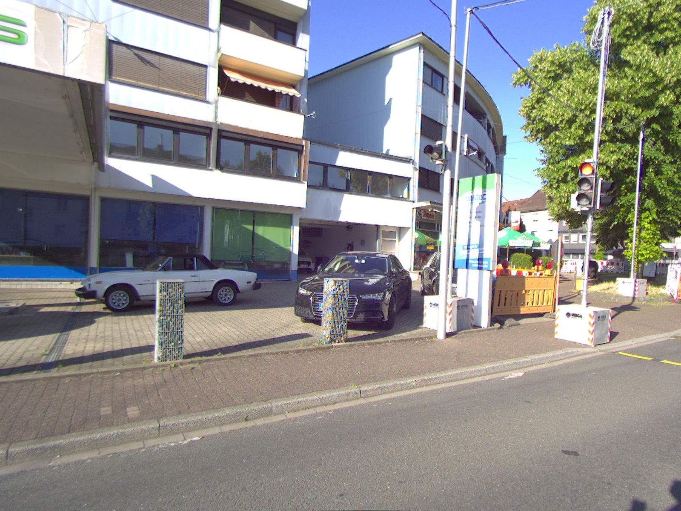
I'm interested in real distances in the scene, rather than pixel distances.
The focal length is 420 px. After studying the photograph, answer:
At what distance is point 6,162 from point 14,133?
113 inches

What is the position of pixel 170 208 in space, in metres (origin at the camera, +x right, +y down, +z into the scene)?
(-6.34, -1.70, 16.16)

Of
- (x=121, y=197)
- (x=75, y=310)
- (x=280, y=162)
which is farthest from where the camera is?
(x=280, y=162)

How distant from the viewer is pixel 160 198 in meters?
15.9

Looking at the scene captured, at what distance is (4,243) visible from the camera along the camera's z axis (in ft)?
45.3

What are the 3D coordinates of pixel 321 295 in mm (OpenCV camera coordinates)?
(-291, 606, 6640)

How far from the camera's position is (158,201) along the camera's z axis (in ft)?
52.1

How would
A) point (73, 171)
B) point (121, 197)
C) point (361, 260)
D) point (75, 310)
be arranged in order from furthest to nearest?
point (121, 197)
point (73, 171)
point (361, 260)
point (75, 310)

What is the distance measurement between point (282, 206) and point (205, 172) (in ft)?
11.4

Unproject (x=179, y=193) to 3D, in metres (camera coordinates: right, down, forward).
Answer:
(-6.01, -2.22, 16.19)

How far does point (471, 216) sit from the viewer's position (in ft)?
28.4

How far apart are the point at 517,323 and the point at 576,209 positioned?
264 centimetres

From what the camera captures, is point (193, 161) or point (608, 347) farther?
point (193, 161)

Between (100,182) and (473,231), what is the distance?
40.4 ft

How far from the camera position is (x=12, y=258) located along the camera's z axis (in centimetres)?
1429

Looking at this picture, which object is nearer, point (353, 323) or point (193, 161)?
point (353, 323)

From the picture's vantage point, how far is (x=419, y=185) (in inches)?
860

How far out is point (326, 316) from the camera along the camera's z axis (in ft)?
21.2

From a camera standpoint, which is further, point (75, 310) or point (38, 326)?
point (75, 310)

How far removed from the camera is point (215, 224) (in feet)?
55.5

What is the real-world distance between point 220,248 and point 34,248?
5832mm

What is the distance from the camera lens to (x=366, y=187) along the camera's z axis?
20312 mm

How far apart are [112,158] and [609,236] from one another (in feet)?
98.9
